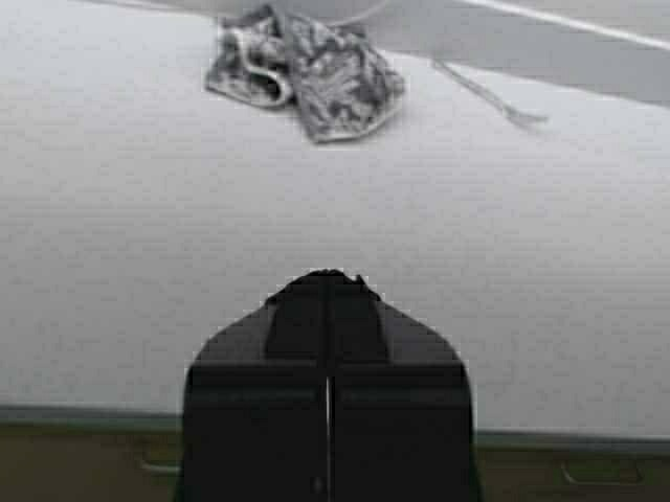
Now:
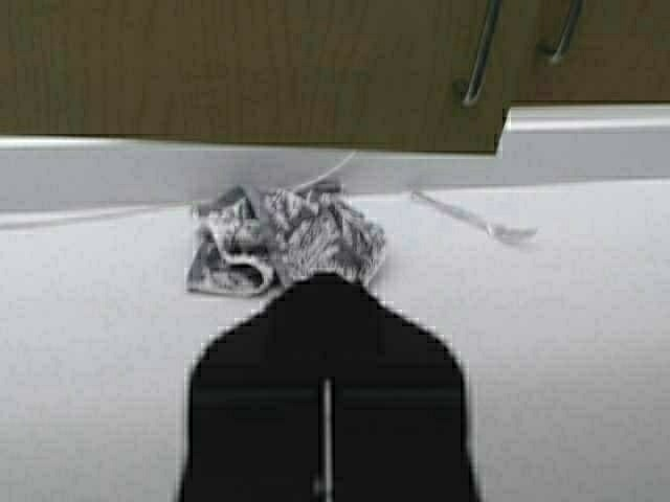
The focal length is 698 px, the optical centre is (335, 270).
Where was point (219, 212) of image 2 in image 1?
[243, 29]
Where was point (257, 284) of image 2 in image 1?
[274, 99]
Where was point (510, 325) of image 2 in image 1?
[506, 194]
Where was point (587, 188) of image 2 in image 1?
[600, 96]
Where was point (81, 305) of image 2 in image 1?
[94, 79]
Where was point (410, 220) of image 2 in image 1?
[429, 82]
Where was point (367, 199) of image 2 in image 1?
[392, 54]
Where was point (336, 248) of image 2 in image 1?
[356, 83]
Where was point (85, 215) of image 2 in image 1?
out of view
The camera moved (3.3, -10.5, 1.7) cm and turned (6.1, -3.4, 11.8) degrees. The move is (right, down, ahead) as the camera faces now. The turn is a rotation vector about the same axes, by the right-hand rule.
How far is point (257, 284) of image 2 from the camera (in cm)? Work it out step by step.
In image 1: (274, 99)
Lens distortion: small
Corrected for the turn = (274, 99) rotated by (-6.1, 3.4, -11.8) degrees = (291, 188)
Disparity in y = 188 - 284 = -96 px
Pixels from centre = 188 - 270 = -82 px
Depth = (focal length × move down - pixels from centre × move ahead) / disparity = (698 × (-10.5) - (-82) × 1.7) / (-96) = (-7329 - (-139.4)) / (-96) = -7189.6 / (-96) = 74.9 cm
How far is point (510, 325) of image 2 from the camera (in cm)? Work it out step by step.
In image 1: (506, 194)
Lens distortion: small
Corrected for the turn = (506, 194) rotated by (-6.1, 3.4, -11.8) degrees = (537, 230)
Disparity in y = 230 - 325 = -95 px
Pixels from centre = 230 - 270 = -40 px
Depth = (focal length × move down - pixels from centre × move ahead) / disparity = (698 × (-10.5) - (-40) × 1.7) / (-95) = (-7329 - (-68)) / (-95) = -7261 / (-95) = 76.4 cm
